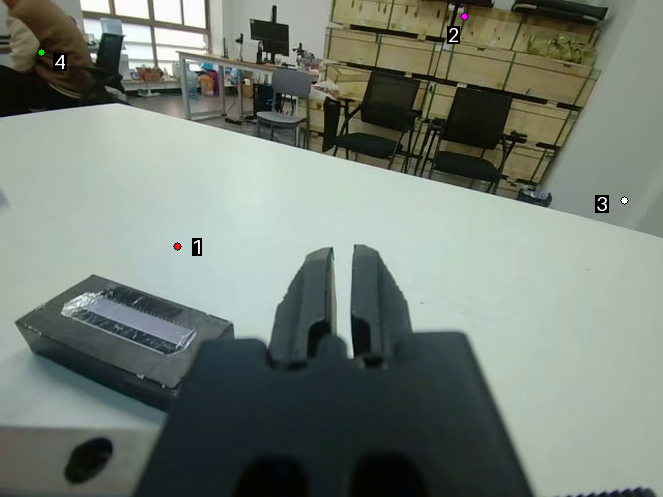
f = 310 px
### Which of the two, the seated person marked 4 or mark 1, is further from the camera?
seated person marked 4

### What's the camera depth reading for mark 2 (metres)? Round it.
2.3

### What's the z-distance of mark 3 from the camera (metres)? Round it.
1.9

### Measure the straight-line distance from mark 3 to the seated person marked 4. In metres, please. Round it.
3.4

